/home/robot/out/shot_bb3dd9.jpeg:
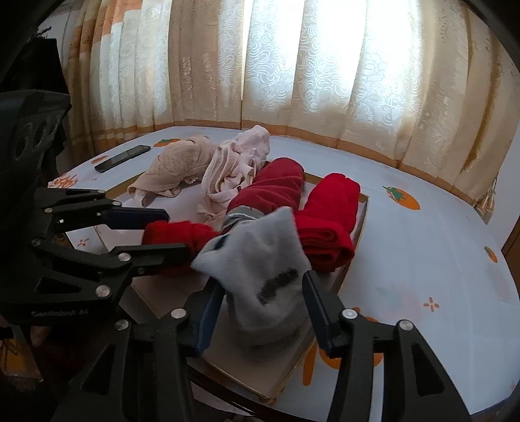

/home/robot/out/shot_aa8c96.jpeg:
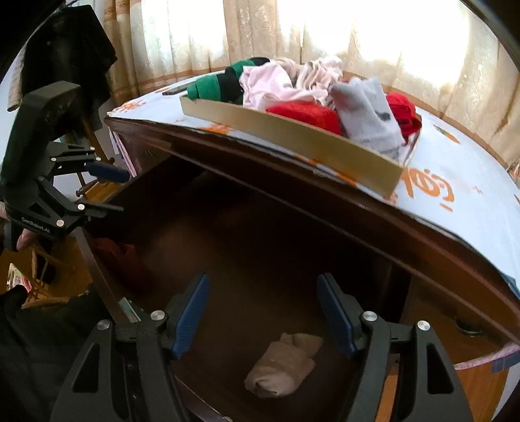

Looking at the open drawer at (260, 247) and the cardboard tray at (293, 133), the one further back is the open drawer.
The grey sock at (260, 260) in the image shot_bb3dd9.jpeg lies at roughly 107 millimetres from the camera.
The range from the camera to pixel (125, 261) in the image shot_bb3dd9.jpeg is 88 millimetres.
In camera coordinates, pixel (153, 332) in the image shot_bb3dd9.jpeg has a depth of 63 millimetres.
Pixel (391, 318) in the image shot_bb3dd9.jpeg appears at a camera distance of 129 millimetres.
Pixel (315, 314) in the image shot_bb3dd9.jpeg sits 85 millimetres from the camera.
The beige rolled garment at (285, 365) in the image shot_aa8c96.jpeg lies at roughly 153 millimetres from the camera.
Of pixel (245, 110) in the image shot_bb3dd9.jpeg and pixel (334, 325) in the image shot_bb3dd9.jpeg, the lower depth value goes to pixel (334, 325) in the image shot_bb3dd9.jpeg.
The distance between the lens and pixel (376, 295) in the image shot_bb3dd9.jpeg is 149 millimetres.
